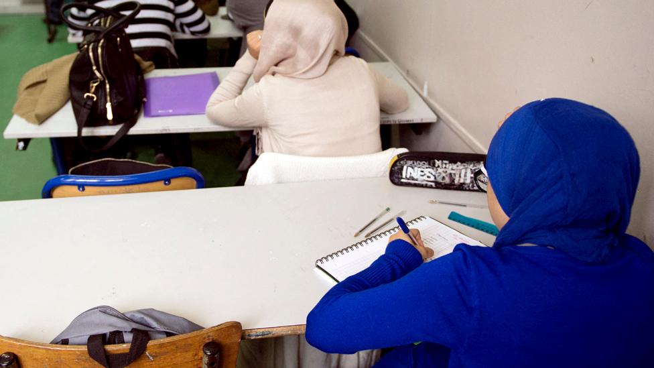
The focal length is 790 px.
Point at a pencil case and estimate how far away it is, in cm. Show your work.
Position in the image: (436, 169)
Edge pixels: (388, 169), (478, 169)
Size in pixels = 478 - 388 = 90 px
Actual size ≈ 20.8 cm
Distance from the camera = focal length × actual size / size in pixels = 790 × 20.8 / 90 = 182.6 cm
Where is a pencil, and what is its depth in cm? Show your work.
Position in the image: (384, 224)
Edge pixels: (366, 236), (405, 211)
Size in pixels = √((405 - 366)² + (236 - 211)²) = 46 px
Actual size ≈ 10.0 cm
Distance from the camera = focal length × actual size / size in pixels = 790 × 10.0 / 46 = 171.7 cm
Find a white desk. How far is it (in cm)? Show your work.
Position in the image: (198, 123)
Edge pixels: (7, 126), (419, 96)
Size in pixels = √((419 - 7)² + (126 - 96)²) = 413 px
Actual size ≈ 112.4 cm
Distance from the camera = focal length × actual size / size in pixels = 790 × 112.4 / 413 = 215.0 cm
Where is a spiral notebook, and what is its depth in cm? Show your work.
Position in the image: (380, 241)
Edge pixels: (315, 265), (483, 244)
Size in pixels = √((483 - 315)² + (265 - 244)²) = 169 px
Actual size ≈ 34.4 cm
Distance from the camera = focal length × actual size / size in pixels = 790 × 34.4 / 169 = 160.8 cm
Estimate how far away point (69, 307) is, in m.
1.473
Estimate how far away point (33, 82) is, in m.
2.238
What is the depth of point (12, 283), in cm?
151.8
